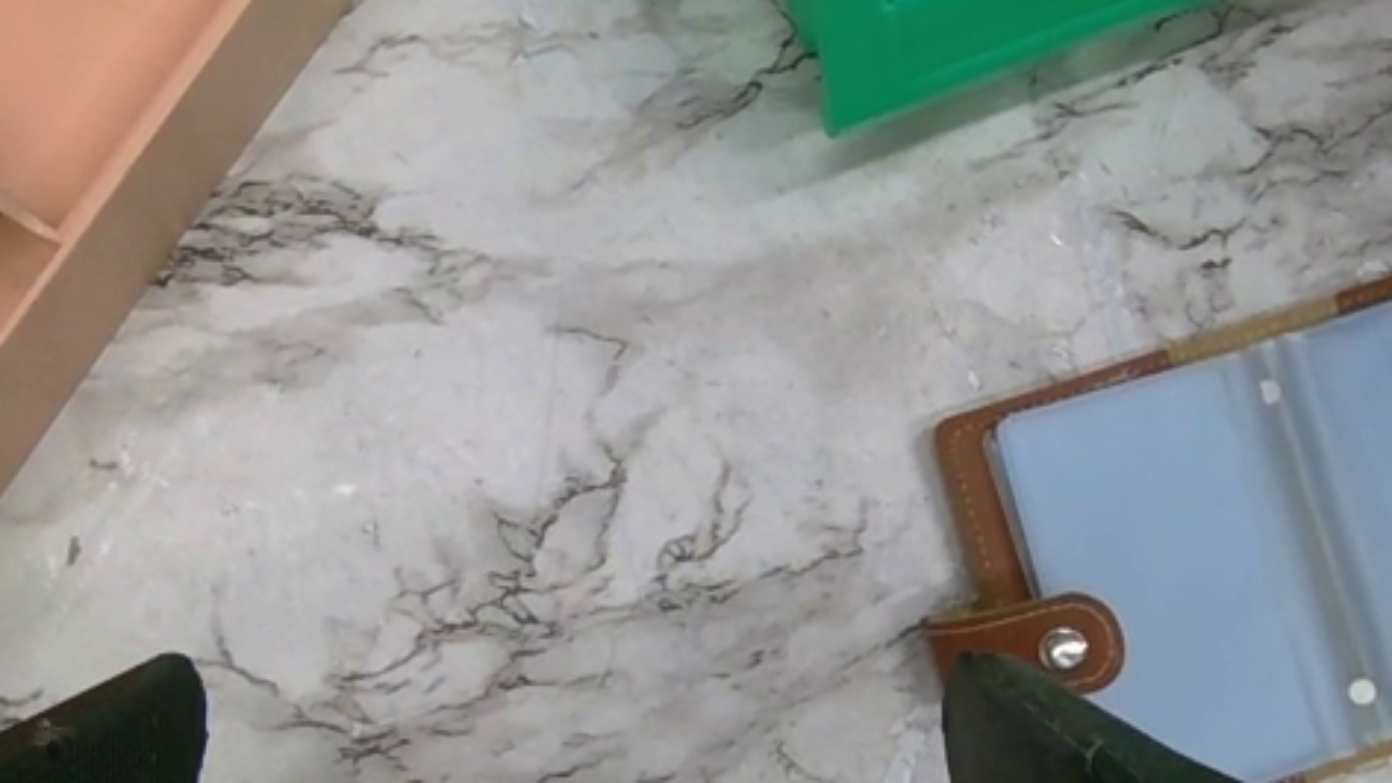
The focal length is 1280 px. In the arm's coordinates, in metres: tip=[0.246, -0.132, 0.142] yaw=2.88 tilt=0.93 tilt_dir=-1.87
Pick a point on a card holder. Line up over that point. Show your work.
Card holder: at (1314, 543)
Where the gripper would land: (566, 640)
Gap right in the picture ≈ 0.168 m
Gap up in the picture ≈ 0.021 m
Picture right, in the arm's axes = (cos(yaw), sin(yaw)) = (cos(2.88), sin(2.88)) = (-0.966, 0.259)
Picture up, in the arm's axes = (-sin(yaw), cos(yaw)) = (-0.259, -0.966)
Move = gap right × picture right + gap up × picture up = 0.168 × (-0.966, 0.259) + 0.021 × (-0.259, -0.966) = (-0.168, 0.023) m
Goal = tip + move = (0.246, -0.132) + (-0.168, 0.023) = (0.078, -0.109) m
Distance to move = √((-0.168)² + 0.023²) = 0.170 m
Lined up before the move (within 0.02 m)? 0.170 ≥ 0.02, so no
